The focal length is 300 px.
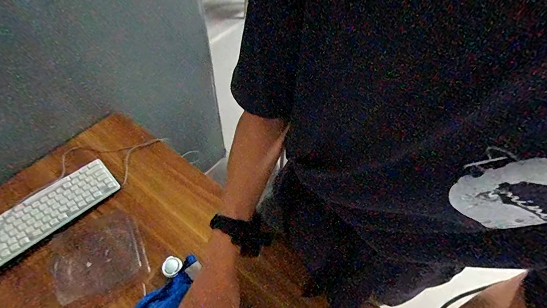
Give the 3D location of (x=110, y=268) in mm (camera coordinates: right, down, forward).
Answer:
(-369, 258, 668)

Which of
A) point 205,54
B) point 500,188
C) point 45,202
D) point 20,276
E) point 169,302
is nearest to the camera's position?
point 500,188

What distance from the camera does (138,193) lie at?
0.763 metres

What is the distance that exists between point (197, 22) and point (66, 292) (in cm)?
82.7

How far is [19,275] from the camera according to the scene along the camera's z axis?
2.150 feet

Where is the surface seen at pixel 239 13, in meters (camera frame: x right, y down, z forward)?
(-0.295, -1.209, 2.541)

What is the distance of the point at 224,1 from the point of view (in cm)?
260.2

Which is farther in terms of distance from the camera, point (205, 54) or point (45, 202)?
point (205, 54)

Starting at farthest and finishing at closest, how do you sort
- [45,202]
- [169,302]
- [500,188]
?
[45,202] → [169,302] → [500,188]

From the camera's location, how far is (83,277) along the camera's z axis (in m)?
0.652

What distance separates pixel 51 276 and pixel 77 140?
15.43 inches

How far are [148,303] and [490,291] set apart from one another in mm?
578

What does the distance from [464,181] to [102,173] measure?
32.20 inches

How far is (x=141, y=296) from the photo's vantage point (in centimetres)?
63.8

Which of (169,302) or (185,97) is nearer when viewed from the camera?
(169,302)

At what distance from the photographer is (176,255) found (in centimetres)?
68.1

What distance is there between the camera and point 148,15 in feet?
2.247

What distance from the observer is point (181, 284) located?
0.594 meters

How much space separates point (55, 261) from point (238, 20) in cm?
231.7

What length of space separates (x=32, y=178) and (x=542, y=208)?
106.6 cm

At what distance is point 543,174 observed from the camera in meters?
0.189

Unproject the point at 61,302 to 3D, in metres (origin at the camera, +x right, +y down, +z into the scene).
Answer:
(-0.443, 0.310, 0.619)
